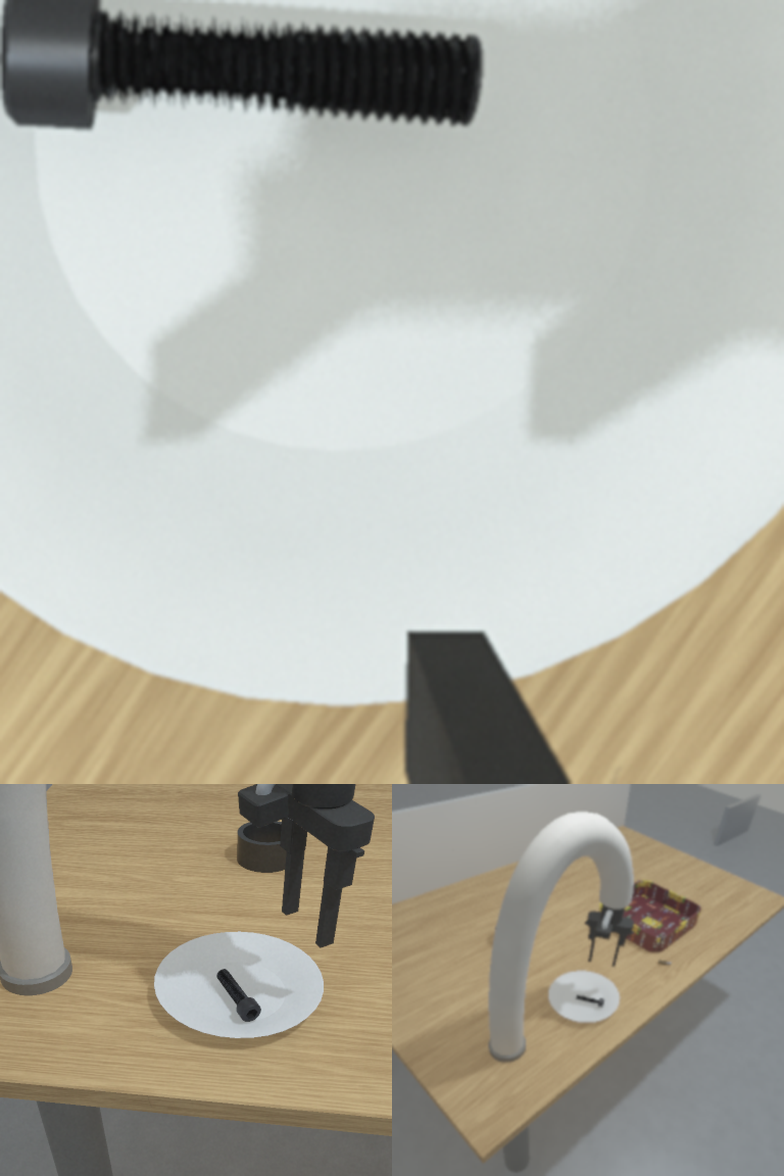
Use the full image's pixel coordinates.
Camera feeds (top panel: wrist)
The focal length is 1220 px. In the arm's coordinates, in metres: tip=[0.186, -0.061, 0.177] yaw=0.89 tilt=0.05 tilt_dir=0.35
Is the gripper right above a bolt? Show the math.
Bolt: pixel (288, 69)
Spot straight below the gripper: (170, 512)
Gap right in the picture ≈ 0.020 m
Gap up in the picture ≈ 0.079 m
Picture right, in the arm's axes = (cos(yaw), sin(yaw)) = (cos(0.89), sin(0.89)) = (0.629, 0.777)
Picture up, in the arm's axes = (-sin(yaw), cos(yaw)) = (-0.777, 0.629)
Move = gap right × picture right + gap up × picture up = 0.020 × (0.629, 0.777) + 0.079 × (-0.777, 0.629) = (-0.049, 0.065) m
Target = tip + move = (0.186, -0.061) + (-0.049, 0.065) = (0.137, 0.004) m
Distance to move = √((-0.049)² + 0.065²) = 0.081 m
Lined up (within 0.02 m)? 0.081 ≥ 0.02, so no
